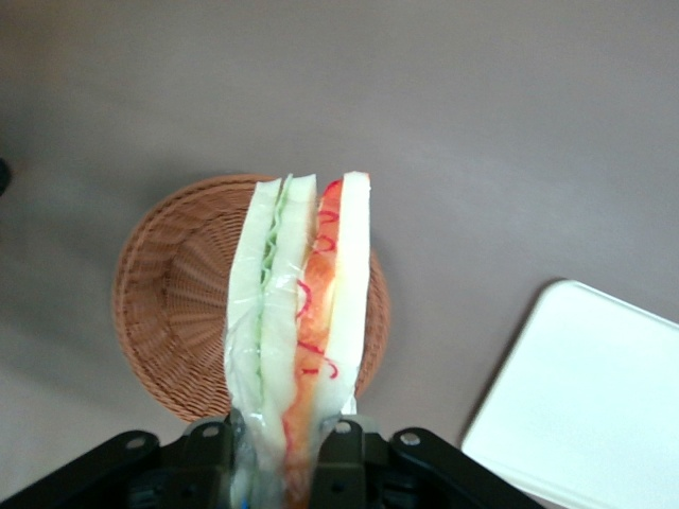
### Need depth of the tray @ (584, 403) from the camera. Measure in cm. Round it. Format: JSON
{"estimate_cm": 50}

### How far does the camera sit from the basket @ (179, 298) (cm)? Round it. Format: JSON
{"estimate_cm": 48}

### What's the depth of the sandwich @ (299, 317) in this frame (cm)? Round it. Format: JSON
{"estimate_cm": 13}

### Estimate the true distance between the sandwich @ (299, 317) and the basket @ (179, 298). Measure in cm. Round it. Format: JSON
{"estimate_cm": 39}

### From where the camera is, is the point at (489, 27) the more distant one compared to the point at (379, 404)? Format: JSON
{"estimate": false}

